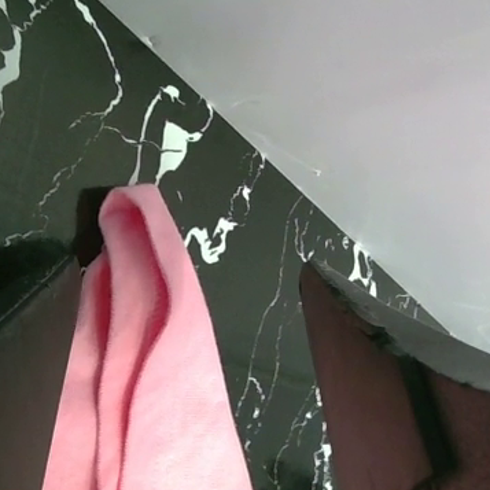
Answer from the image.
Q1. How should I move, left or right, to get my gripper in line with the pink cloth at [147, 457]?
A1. left

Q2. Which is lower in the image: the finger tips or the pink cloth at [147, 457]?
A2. the pink cloth at [147, 457]

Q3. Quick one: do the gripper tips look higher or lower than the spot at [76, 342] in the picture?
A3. higher

